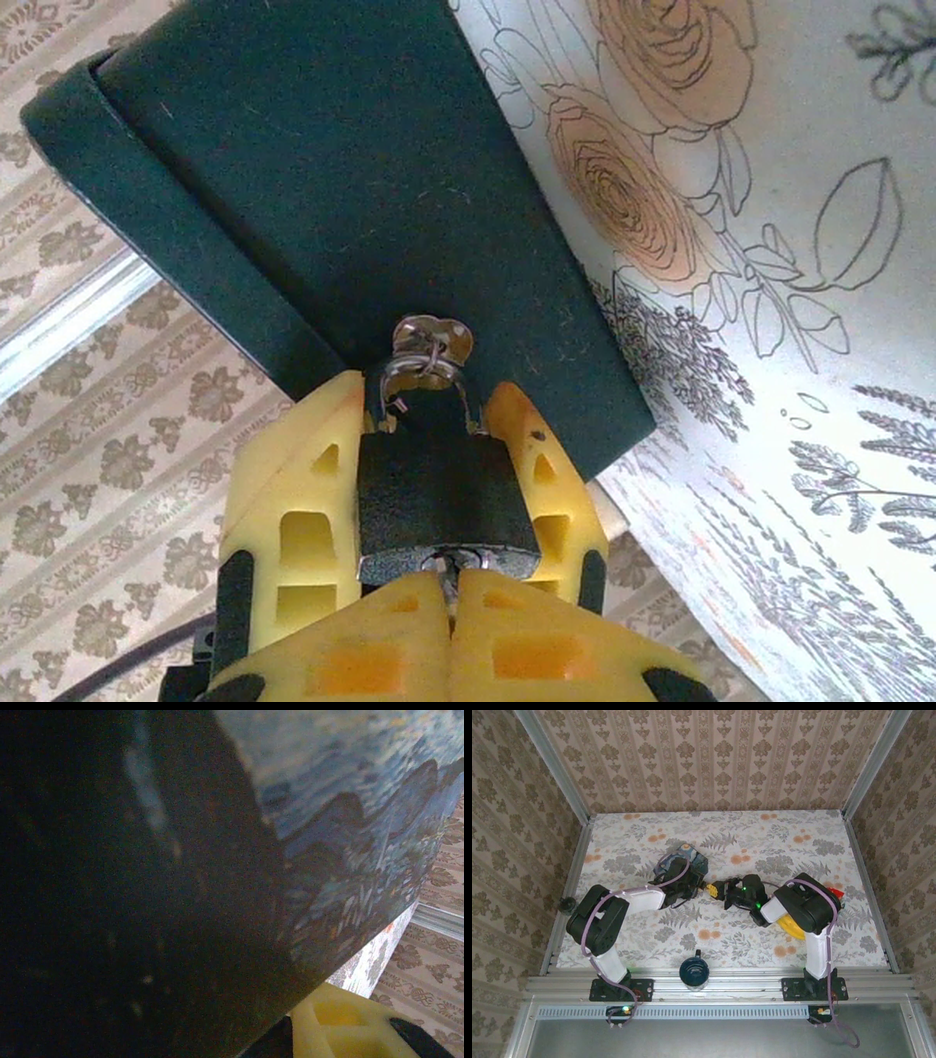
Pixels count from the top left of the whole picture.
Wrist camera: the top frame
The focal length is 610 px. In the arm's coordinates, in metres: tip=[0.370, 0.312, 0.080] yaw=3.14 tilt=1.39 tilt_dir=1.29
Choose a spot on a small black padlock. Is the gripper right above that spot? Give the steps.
Small black padlock: at (438, 497)
Spot straight below the gripper: (799, 365)
Gap right in the picture ≈ -0.011 m
Gap up in the picture ≈ -0.016 m
Picture right, in the arm's axes = (cos(yaw), sin(yaw)) = (cos(3.14), sin(3.14)) = (-1.000, 0.002)
Picture up, in the arm's axes = (-sin(yaw), cos(yaw)) = (-0.002, -1.000)
Move = gap right × picture right + gap up × picture up = -0.011 × (-1.000, 0.002) + (-0.016) × (-0.002, -1.000) = (0.011, 0.016) m
Target = tip + move = (0.370, 0.312) + (0.011, 0.016) = (0.381, 0.328) m
Length of the move = √(0.011² + 0.016²) = 0.019 m
Lined up (within 0.02 m)? 0.019 < 0.02, so yes
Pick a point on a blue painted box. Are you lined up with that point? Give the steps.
Blue painted box: at (331, 188)
Spot straight below the gripper: (799, 365)
Gap right in the picture ≈ -0.070 m
Gap up in the picture ≈ -0.036 m, after correcting for the viewing angle (in raw pixels, the point is above the landing spot)
Picture right, in the arm's axes = (cos(yaw), sin(yaw)) = (cos(3.14), sin(3.14)) = (-1.000, 0.002)
Picture up, in the arm's axes = (-sin(yaw), cos(yaw)) = (-0.002, -1.000)
Move = gap right × picture right + gap up × picture up = -0.070 × (-1.000, 0.002) + (-0.036) × (-0.002, -1.000) = (0.070, 0.036) m
Target = tip + move = (0.370, 0.312) + (0.070, 0.036) = (0.440, 0.348) m
Length of the move = √(0.070² + 0.036²) = 0.079 m
Lined up (within 0.02 m)? 0.079 ≥ 0.02, so no
